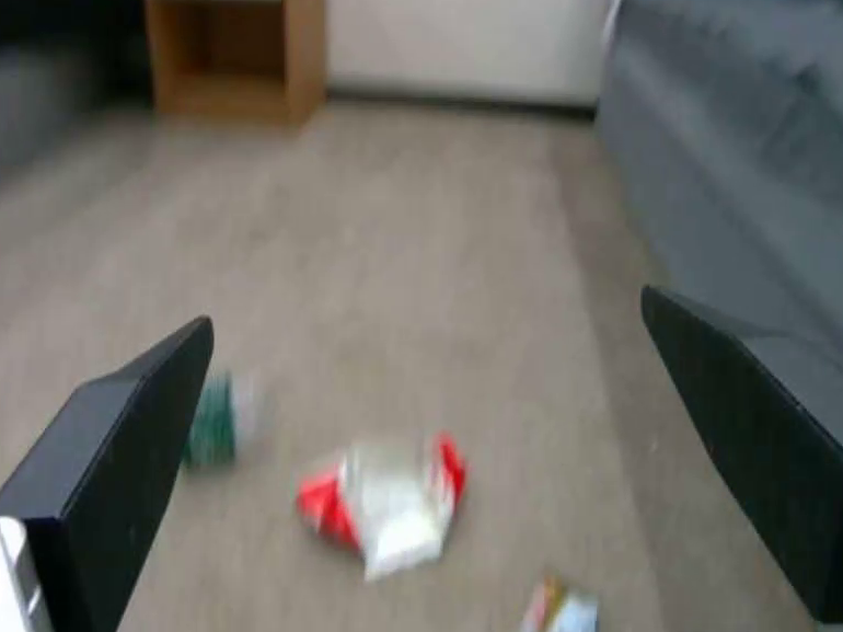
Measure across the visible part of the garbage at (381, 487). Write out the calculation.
Physical span ≈ 12.3 cm
Endpoints: (366, 442), (408, 567)
Apparent span = √((408 − 366)² + (567 − 442)²) = 132 px
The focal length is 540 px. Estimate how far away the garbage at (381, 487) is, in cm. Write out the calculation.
Depth = focal length × physical span ÷ apparent span = 540 × 12.3 ÷ 132 = 50.3 cm
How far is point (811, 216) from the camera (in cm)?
42.1
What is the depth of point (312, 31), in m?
1.522
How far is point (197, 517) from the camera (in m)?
0.487
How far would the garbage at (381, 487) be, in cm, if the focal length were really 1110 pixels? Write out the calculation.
Depth = focal length × physical span ÷ apparent span = 1110 × 12.3 ÷ 132 = 103.4 cm
